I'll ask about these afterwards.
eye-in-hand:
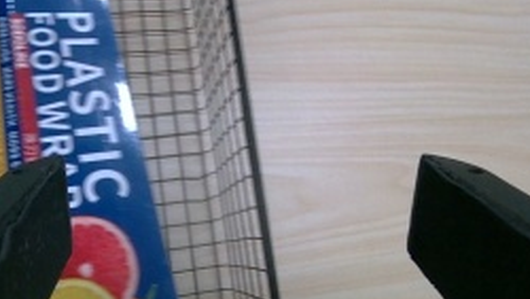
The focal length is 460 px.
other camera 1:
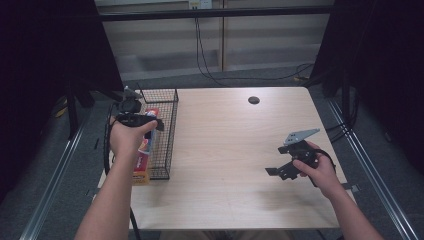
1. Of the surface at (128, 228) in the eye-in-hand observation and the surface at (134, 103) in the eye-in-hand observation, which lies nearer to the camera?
surface at (128, 228) in the eye-in-hand observation
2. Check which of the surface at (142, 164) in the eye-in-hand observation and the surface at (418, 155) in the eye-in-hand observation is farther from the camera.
surface at (418, 155) in the eye-in-hand observation
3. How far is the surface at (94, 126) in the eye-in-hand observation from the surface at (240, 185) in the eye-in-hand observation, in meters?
0.130
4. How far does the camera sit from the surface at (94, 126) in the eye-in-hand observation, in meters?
0.153
